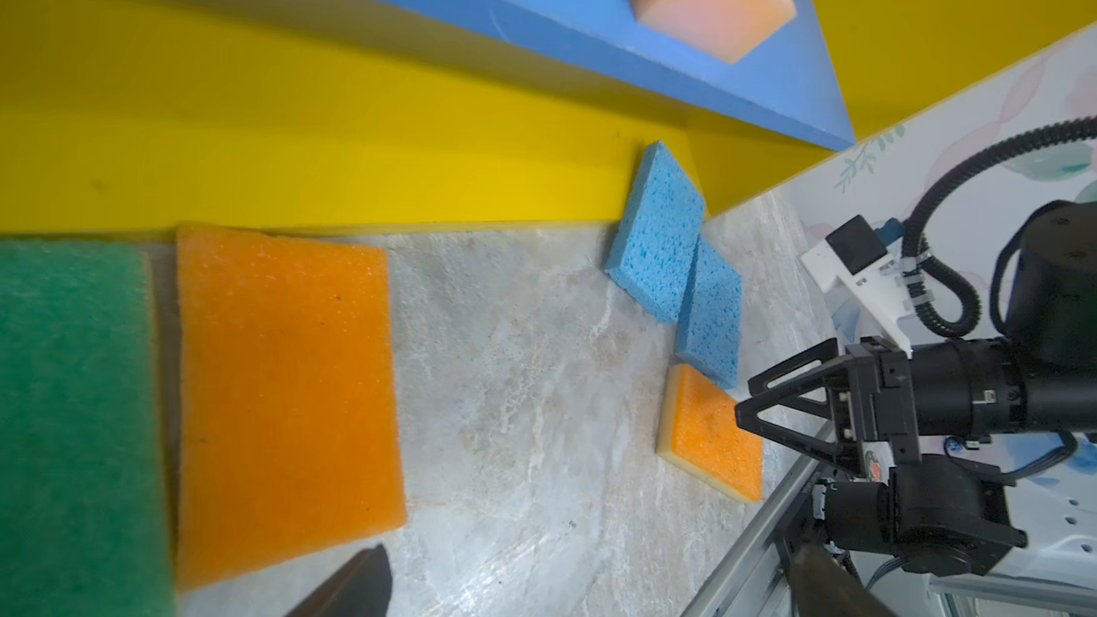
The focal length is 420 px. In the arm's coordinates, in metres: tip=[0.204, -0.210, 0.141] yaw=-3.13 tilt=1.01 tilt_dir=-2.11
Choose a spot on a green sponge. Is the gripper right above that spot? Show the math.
Green sponge: at (122, 604)
Spot straight below the gripper: (398, 532)
Gap right in the picture ≈ -0.082 m
Gap up in the picture ≈ -0.012 m
Picture right, in the arm's axes = (cos(yaw), sin(yaw)) = (cos(-3.13), sin(-3.13)) = (-1.000, -0.012)
Picture up, in the arm's axes = (-sin(yaw), cos(yaw)) = (0.012, -1.000)
Move = gap right × picture right + gap up × picture up = -0.082 × (-1.000, -0.012) + (-0.012) × (0.012, -1.000) = (0.082, 0.013) m
Target = tip + move = (0.204, -0.210) + (0.082, 0.013) = (0.286, -0.197) m
Distance to move = √(0.082² + 0.013²) = 0.083 m
Lined up (within 0.02 m)? 0.083 ≥ 0.02, so no
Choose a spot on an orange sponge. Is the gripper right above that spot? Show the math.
Orange sponge: at (289, 458)
Spot straight below the gripper: (398, 532)
Gap right in the picture ≈ -0.049 m
Gap up in the picture ≈ 0.028 m
Picture right, in the arm's axes = (cos(yaw), sin(yaw)) = (cos(-3.13), sin(-3.13)) = (-1.000, -0.012)
Picture up, in the arm's axes = (-sin(yaw), cos(yaw)) = (0.012, -1.000)
Move = gap right × picture right + gap up × picture up = -0.049 × (-1.000, -0.012) + 0.028 × (0.012, -1.000) = (0.049, -0.027) m
Target = tip + move = (0.204, -0.210) + (0.049, -0.027) = (0.253, -0.237) m
Distance to move = √(0.049² + (-0.027)²) = 0.056 m
Lined up (within 0.02 m)? 0.056 ≥ 0.02, so no
